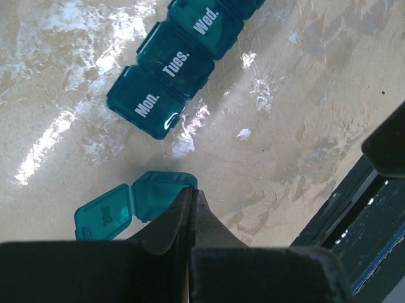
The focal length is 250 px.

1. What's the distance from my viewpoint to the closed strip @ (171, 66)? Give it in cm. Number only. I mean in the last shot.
13.7
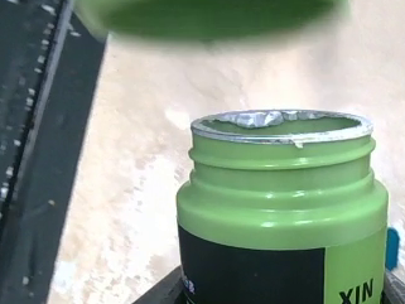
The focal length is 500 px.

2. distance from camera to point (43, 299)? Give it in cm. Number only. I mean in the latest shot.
32.8
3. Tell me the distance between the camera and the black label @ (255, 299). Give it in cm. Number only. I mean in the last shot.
9.8
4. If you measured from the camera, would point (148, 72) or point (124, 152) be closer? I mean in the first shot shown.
point (148, 72)
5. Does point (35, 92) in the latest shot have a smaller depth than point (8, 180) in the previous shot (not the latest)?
no
